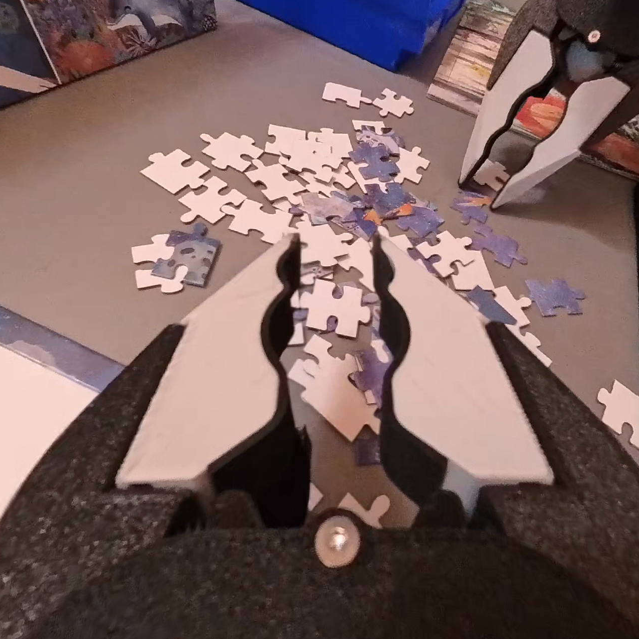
Question: distance the table @ <17, 194> and the spot at <542, 177>
Answer: 31.7 cm

Question: what depth is the spot at <388, 426> at
Answer: 7.6 cm

Question: How far away from the viewer does the table @ <17, 194> sit?
Answer: 22.7 cm

Question: Please tell me the depth of the spot at <200, 270> as seen from the camera.
Answer: 21.9 cm

